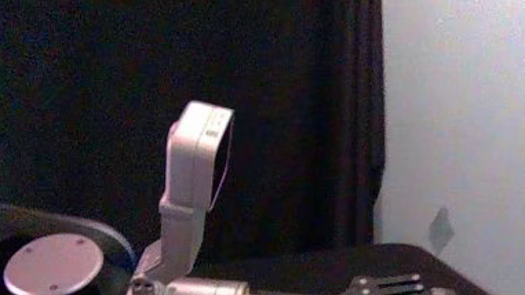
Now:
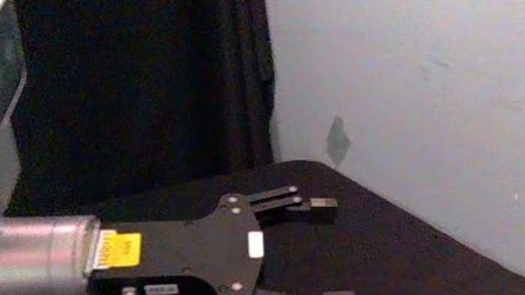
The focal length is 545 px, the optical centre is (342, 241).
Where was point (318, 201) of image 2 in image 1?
[439, 291]
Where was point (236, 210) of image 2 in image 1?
[365, 291]
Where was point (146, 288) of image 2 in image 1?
out of view
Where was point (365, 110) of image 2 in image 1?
[472, 206]
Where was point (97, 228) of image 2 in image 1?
[248, 293]
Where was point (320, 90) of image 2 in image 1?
[428, 182]
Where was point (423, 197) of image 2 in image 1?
[524, 294]
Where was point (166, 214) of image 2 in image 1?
[277, 283]
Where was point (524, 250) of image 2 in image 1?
out of view
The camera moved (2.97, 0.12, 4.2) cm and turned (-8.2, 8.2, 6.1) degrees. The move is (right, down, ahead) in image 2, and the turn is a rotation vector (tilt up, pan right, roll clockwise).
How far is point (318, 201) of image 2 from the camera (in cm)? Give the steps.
Same point in image 1: (439, 291)
Lens distortion: small
With the camera's turn undone = (439, 291) rotated by (8.2, -8.2, -6.1) degrees = (360, 206)
Disparity in x = 360 − 318 = 42 px
Pixels from centre = 360 − 342 = 18 px
Depth = (focal length × move right − pixels from centre × move ahead) / disparity = (545 × 2.97 − 18 × 4.2) / 42 = (1618.65 − 75.6) / 42 = 1543.05 / 42 = 36.7 cm
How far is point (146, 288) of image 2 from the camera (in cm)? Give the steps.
Same point in image 1: out of view, so can't triangulate
Depth by eye ≈ 30.8 cm
